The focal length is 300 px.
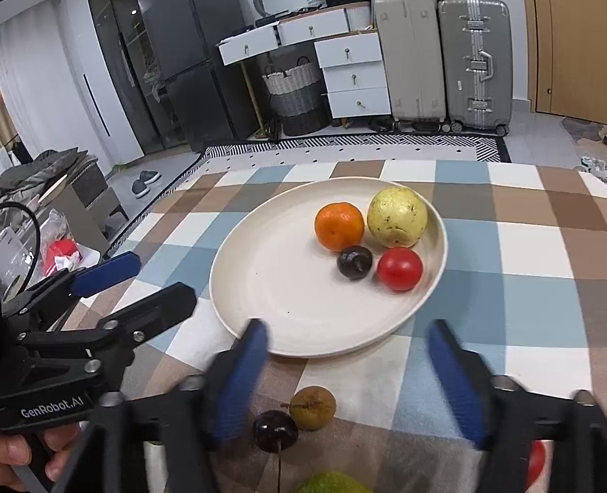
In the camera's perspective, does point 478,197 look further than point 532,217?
Yes

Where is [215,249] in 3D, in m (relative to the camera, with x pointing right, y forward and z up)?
(-0.109, 0.358, -0.004)

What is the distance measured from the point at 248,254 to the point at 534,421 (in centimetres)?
29.3

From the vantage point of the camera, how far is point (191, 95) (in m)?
2.198

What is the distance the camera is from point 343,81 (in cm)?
174.6

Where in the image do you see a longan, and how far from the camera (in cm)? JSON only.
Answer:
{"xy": [313, 407], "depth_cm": 16.2}

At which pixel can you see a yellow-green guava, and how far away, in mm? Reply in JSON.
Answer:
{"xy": [398, 217], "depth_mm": 236}

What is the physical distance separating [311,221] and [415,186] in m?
0.134

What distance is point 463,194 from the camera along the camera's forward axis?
0.303 metres

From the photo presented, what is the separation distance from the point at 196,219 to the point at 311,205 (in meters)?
0.190

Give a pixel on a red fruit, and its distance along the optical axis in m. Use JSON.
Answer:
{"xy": [536, 464], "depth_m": 0.089}

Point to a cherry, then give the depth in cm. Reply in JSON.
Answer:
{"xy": [276, 431], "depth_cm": 16.1}

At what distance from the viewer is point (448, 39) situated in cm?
127.2

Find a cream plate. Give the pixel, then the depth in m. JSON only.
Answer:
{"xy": [276, 299], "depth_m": 0.269}

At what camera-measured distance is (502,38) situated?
1.111 metres

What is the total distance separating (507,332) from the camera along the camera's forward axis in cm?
17.5

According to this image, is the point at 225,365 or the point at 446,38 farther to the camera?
the point at 446,38

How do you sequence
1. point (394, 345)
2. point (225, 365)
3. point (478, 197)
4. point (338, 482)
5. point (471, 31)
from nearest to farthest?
point (225, 365) → point (338, 482) → point (394, 345) → point (478, 197) → point (471, 31)

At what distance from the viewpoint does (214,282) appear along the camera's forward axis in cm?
27.0

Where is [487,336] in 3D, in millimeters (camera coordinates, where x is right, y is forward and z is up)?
(132, 179, -67)

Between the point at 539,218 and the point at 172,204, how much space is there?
0.567 m

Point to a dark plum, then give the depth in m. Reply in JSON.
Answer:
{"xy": [354, 261], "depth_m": 0.239}

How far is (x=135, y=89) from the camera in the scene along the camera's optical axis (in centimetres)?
258.4
